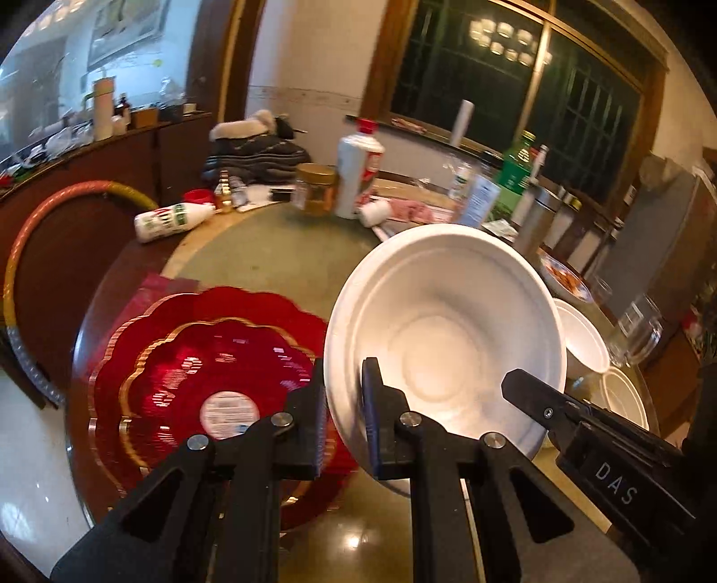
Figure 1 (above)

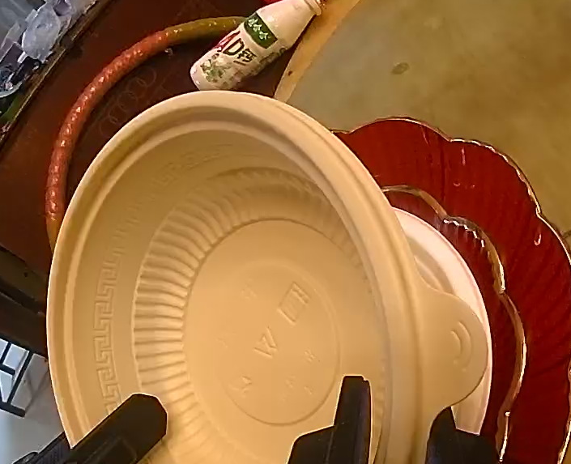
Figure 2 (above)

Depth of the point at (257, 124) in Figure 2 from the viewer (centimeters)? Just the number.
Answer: 12.8
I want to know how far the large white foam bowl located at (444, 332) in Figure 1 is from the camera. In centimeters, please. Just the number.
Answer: 15.7
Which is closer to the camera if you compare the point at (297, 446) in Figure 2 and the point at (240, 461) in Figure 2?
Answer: point at (297, 446) in Figure 2
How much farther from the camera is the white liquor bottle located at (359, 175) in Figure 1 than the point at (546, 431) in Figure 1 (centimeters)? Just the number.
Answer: 34.3
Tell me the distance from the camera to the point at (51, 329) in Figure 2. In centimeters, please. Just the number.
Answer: 17.1
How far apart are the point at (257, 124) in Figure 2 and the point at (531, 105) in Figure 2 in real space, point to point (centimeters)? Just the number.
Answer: 19.9
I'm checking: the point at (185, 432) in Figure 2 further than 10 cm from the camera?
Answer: yes
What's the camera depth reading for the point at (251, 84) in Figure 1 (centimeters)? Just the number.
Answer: 140.6
